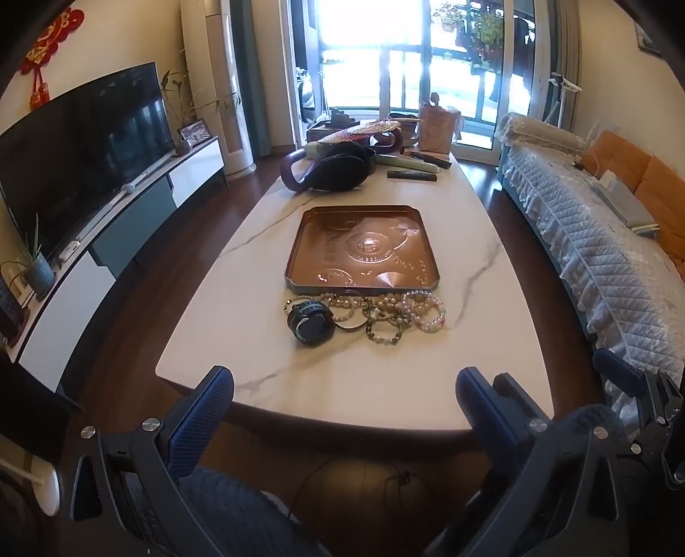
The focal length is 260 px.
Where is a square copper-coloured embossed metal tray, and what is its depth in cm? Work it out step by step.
Pixel: (364, 248)
Edges: (291, 251), (431, 249)
Apparent size = sqrt((431 - 291)^2 + (251 - 249)^2) = 140 px
Real size: about 26.6 cm
Depth = focal length * real size / apparent size = 260 * 26.6 / 140 = 49.4 cm
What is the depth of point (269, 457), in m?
0.579
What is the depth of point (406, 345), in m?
0.349
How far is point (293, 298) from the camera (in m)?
0.413
